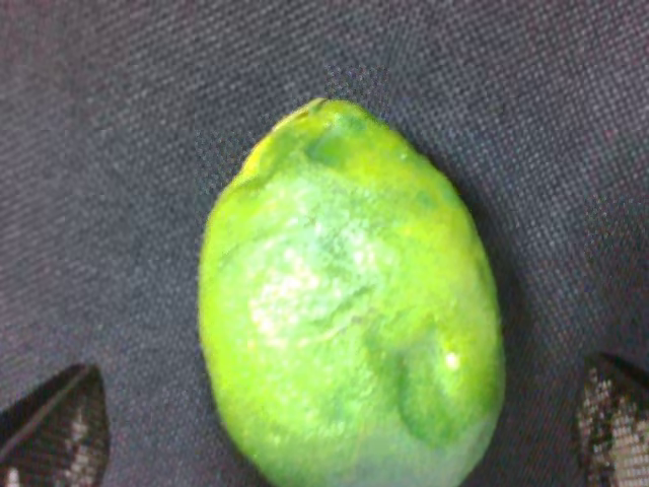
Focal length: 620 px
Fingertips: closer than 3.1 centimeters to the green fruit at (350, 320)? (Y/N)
Y
